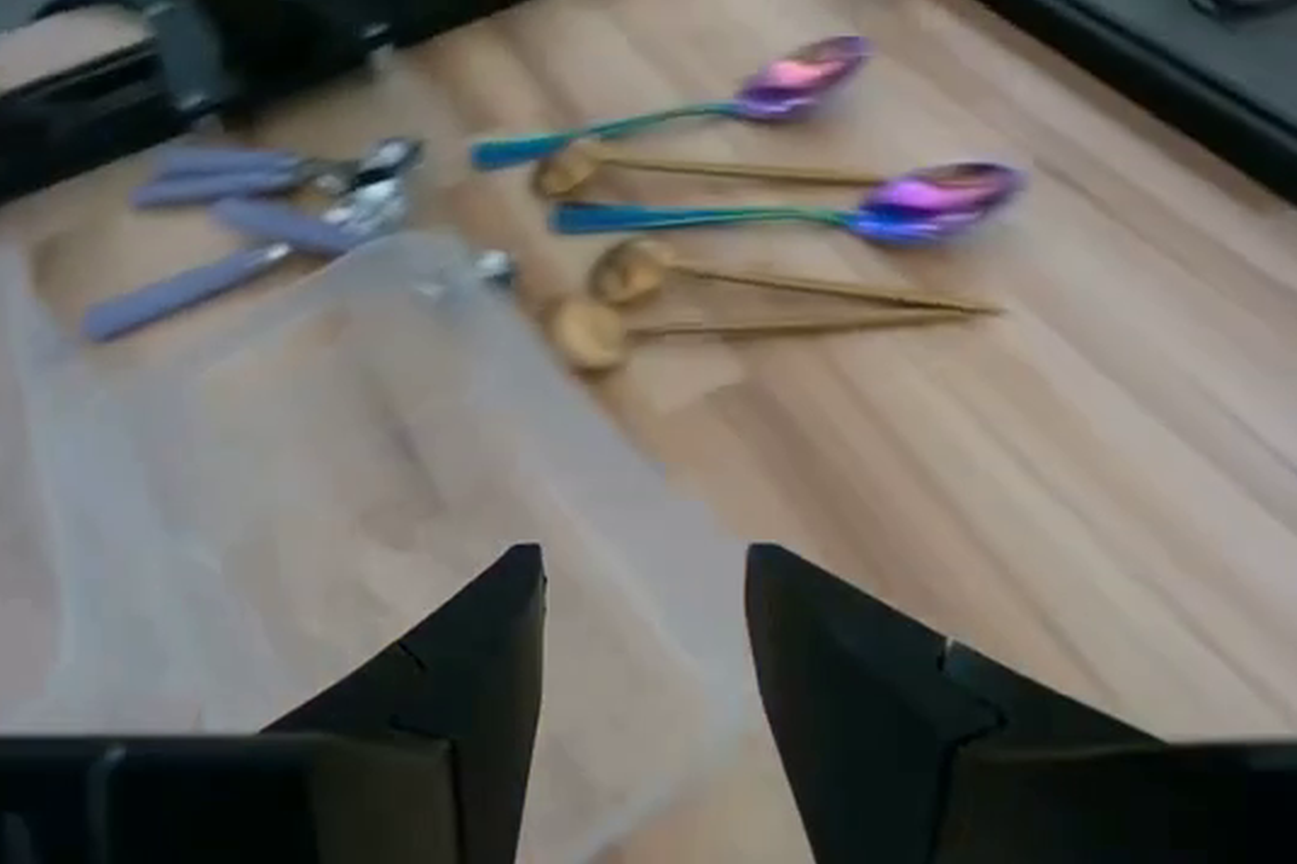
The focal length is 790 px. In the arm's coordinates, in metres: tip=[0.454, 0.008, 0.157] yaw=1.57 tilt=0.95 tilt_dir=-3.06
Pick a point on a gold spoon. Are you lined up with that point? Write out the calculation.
Gold spoon: at (574, 165)
Spot straight below the gripper: (682, 792)
Error right in the image ≈ -0.036 m
Error up in the image ≈ 0.302 m
Image right, in the arm's axes = (cos(yaw), sin(yaw)) = (cos(1.57), sin(1.57)) = (0.001, 1.000)
Image up, in the arm's axes = (-sin(yaw), cos(yaw)) = (-1.000, 0.001)
Move = error right × image right + error up × image up = -0.036 × (0.001, 1.000) + 0.302 × (-1.000, 0.001) = (-0.302, -0.036) m
Target = tip + move = (0.454, 0.008) + (-0.302, -0.036) = (0.152, -0.028) m
Length of the move = √((-0.302)² + (-0.036)²) = 0.304 m
Lined up (within 0.02 m)? 0.304 ≥ 0.02, so no
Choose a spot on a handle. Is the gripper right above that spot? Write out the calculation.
Handle: at (170, 296)
Spot straight below the gripper: (682, 792)
Error right in the image ≈ -0.239 m
Error up in the image ≈ 0.229 m
Image right, in the arm's axes = (cos(yaw), sin(yaw)) = (cos(1.57), sin(1.57)) = (0.001, 1.000)
Image up, in the arm's axes = (-sin(yaw), cos(yaw)) = (-1.000, 0.001)
Move = error right × image right + error up × image up = -0.239 × (0.001, 1.000) + 0.229 × (-1.000, 0.001) = (-0.229, -0.239) m
Target = tip + move = (0.454, 0.008) + (-0.229, -0.239) = (0.225, -0.231) m
Length of the move = √((-0.229)² + (-0.239)²) = 0.331 m
Lined up (within 0.02 m)? 0.331 ≥ 0.02, so no
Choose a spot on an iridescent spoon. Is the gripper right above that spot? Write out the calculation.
Iridescent spoon: at (785, 93)
Spot straight below the gripper: (682, 792)
Error right in the image ≈ 0.076 m
Error up in the image ≈ 0.329 m
Image right, in the arm's axes = (cos(yaw), sin(yaw)) = (cos(1.57), sin(1.57)) = (0.001, 1.000)
Image up, in the arm's axes = (-sin(yaw), cos(yaw)) = (-1.000, 0.001)
Move = error right × image right + error up × image up = 0.076 × (0.001, 1.000) + 0.329 × (-1.000, 0.001) = (-0.329, 0.076) m
Target = tip + move = (0.454, 0.008) + (-0.329, 0.076) = (0.125, 0.084) m
Length of the move = √((-0.329)² + 0.076²) = 0.338 m
Lined up (within 0.02 m)? 0.338 ≥ 0.02, so no
